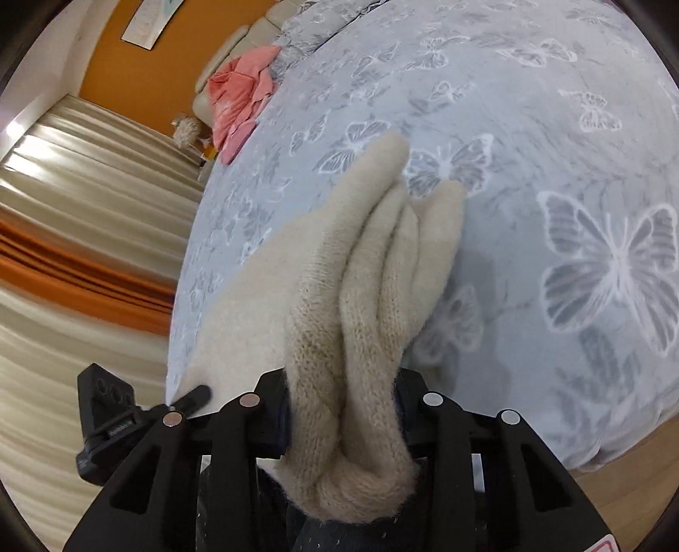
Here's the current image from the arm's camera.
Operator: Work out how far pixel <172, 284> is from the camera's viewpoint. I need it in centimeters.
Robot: 147.4 cm.
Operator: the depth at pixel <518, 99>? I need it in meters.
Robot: 0.188 m.
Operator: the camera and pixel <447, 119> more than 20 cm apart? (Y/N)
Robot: Y.
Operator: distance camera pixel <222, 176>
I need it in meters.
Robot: 1.013 m.
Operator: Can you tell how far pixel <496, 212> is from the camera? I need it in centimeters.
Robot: 19.1 cm.
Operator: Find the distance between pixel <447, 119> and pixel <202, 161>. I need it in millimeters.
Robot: 2486 mm.
